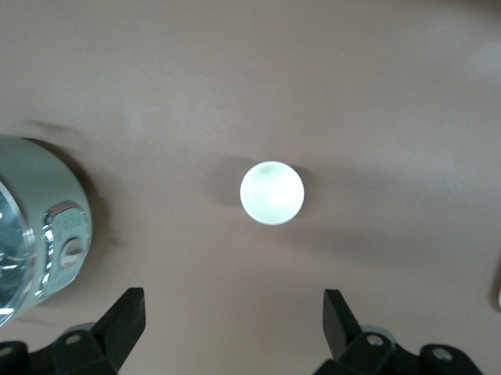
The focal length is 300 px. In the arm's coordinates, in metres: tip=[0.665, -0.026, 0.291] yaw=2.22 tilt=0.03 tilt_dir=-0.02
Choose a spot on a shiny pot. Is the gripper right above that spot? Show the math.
Shiny pot: pixel (35, 223)
Spot straight below the gripper: (249, 210)
Offset right in the image ~ -0.236 m
Offset up in the image ~ 0.011 m, ignoring height (the point only appears below the landing spot because of the viewpoint)
Image right, in the arm's axes = (cos(yaw), sin(yaw)) = (cos(2.22), sin(2.22)) = (-0.605, 0.797)
Image up, in the arm's axes = (-sin(yaw), cos(yaw)) = (-0.797, -0.605)
Move = offset right * image right + offset up * image up = -0.236 * (-0.605, 0.797) + 0.011 * (-0.797, -0.605) = (0.134, -0.195) m
New position = tip + move = (0.665, -0.026) + (0.134, -0.195) = (0.799, -0.221) m
Distance to move = sqrt(0.134**2 + (-0.195)**2) = 0.237 m
Lined up (within 0.02 m)? 0.237 >= 0.02, so no
